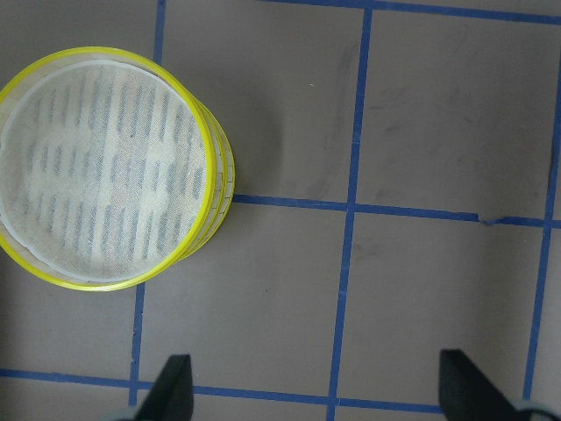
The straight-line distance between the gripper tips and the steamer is 31.8 cm.
